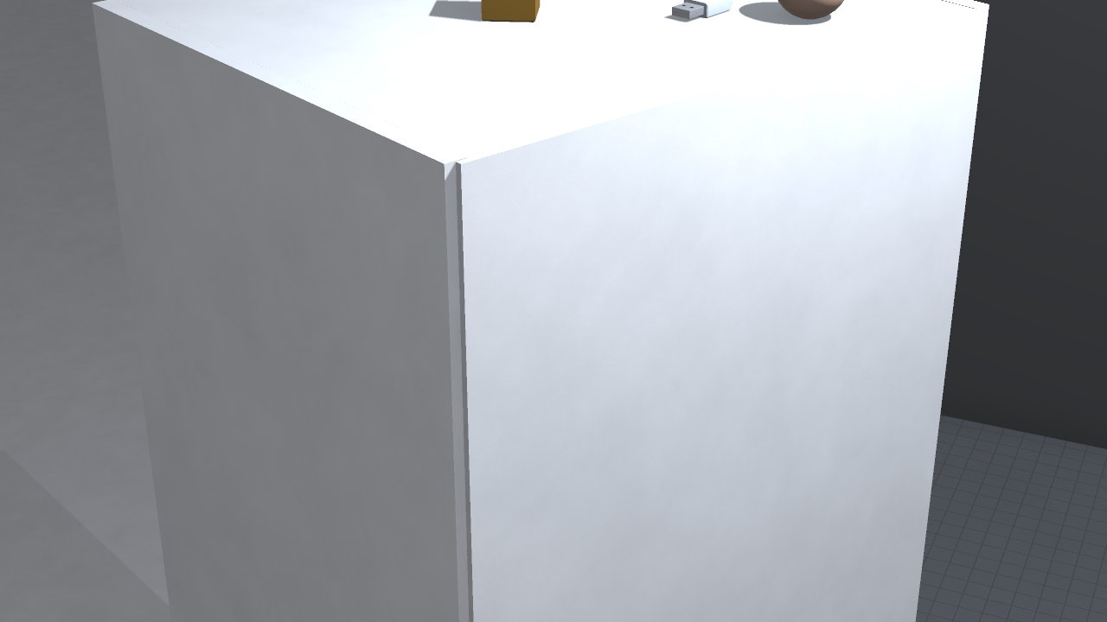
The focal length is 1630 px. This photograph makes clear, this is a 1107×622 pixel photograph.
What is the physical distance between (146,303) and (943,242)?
17.98 inches

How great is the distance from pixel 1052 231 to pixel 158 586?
1.645 metres

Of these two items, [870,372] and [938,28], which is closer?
[938,28]

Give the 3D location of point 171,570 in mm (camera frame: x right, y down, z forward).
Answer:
(-242, 165, 1036)

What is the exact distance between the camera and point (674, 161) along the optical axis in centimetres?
75.1

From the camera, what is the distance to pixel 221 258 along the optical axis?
85.0cm

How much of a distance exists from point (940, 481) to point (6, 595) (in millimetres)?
1666

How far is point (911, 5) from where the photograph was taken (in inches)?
34.55

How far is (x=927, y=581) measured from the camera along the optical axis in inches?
49.91

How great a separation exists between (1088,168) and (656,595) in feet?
2.240

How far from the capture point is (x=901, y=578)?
3.346 feet

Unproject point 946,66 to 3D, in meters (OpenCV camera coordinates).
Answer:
(0.208, -0.130, 0.865)

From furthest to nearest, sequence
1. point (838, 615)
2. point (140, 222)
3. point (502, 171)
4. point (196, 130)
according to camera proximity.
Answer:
1. point (838, 615)
2. point (140, 222)
3. point (196, 130)
4. point (502, 171)

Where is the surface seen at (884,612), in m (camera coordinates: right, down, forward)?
(0.206, 0.189, 1.020)

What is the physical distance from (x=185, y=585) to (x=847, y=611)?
0.410 m

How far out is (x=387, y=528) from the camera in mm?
795

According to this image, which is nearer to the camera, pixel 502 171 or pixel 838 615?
pixel 502 171

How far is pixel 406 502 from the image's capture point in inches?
30.42

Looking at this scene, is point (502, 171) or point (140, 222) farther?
point (140, 222)

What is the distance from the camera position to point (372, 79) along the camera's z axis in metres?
0.765

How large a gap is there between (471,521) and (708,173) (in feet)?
0.645

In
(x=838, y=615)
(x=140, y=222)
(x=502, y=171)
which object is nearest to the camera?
(x=502, y=171)

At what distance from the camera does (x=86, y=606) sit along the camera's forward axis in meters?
2.512
